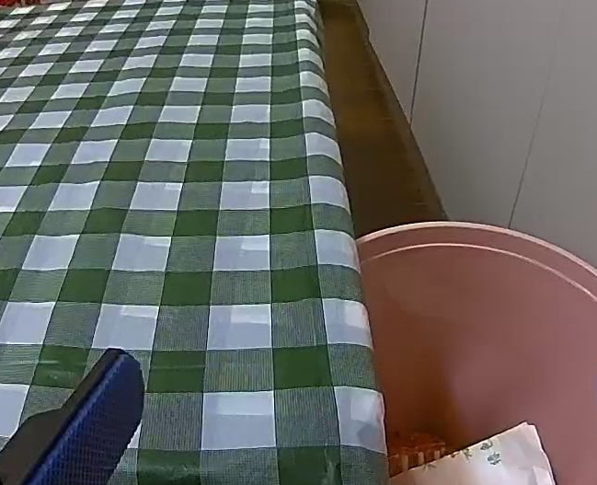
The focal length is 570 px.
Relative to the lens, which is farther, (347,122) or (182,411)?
(347,122)

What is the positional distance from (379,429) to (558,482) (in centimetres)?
24.4

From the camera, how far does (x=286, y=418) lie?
244 mm

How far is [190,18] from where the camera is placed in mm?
648

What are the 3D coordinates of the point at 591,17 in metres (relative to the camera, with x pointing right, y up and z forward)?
(0.226, 0.176, 0.373)

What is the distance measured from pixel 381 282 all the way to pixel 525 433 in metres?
0.18

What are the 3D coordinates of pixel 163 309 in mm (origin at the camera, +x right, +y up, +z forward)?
(-73, -36, 297)

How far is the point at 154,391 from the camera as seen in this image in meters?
0.26

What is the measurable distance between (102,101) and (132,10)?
0.902 feet

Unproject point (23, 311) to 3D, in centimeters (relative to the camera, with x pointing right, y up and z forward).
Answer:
(-15.5, -4.1, 29.0)

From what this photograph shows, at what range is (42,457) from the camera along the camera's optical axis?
0.247 feet

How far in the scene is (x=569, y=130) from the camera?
428mm

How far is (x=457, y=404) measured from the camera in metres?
0.50

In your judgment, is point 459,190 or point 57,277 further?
point 459,190

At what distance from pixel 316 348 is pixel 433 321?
19.7 centimetres

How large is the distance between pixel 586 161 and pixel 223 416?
1.107 ft

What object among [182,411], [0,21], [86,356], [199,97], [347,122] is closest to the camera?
[182,411]

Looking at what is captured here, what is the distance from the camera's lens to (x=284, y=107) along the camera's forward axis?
469mm

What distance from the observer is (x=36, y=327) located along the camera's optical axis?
0.922 feet

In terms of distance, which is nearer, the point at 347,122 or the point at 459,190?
the point at 459,190

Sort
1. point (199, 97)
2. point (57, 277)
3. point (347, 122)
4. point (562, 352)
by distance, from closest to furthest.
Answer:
point (57, 277)
point (562, 352)
point (199, 97)
point (347, 122)

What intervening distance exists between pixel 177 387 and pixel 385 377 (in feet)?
0.86

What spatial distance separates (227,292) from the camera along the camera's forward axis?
30.8 centimetres
